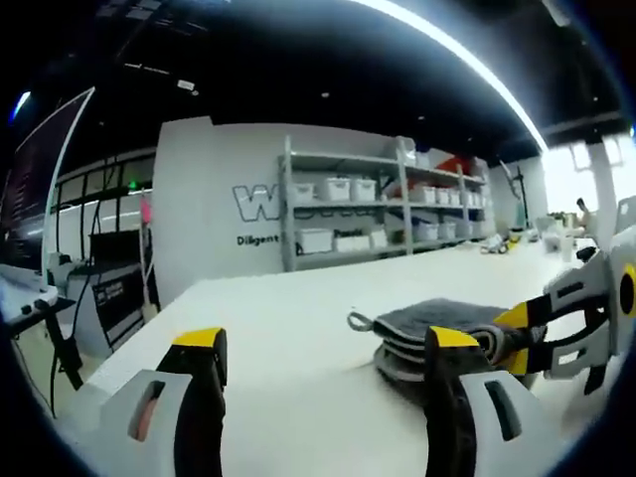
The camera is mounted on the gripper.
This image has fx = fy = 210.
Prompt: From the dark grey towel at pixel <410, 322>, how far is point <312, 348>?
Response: About 16 centimetres

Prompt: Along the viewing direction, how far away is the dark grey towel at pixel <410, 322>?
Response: About 21 centimetres

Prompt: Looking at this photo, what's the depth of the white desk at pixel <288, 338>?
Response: About 33 centimetres

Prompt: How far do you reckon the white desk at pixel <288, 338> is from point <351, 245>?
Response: About 234 centimetres

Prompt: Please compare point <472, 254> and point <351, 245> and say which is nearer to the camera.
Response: Point <472, 254>

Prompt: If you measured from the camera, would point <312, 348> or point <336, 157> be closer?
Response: Point <312, 348>

